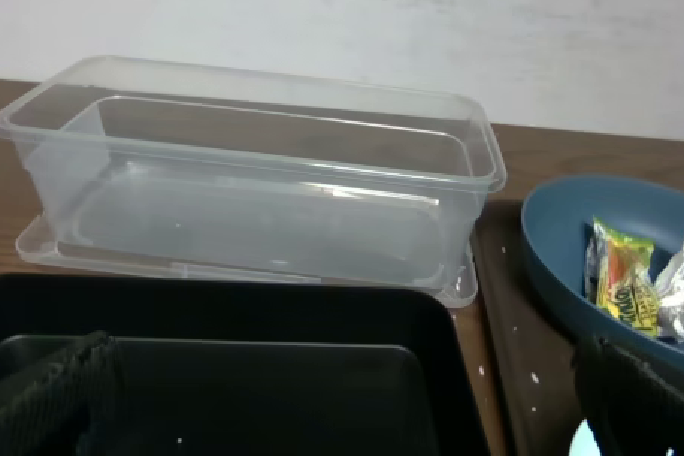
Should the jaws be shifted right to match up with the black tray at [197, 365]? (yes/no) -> No
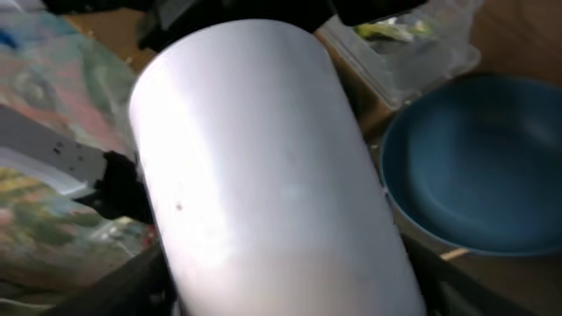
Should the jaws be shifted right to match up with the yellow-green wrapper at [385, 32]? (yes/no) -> Yes
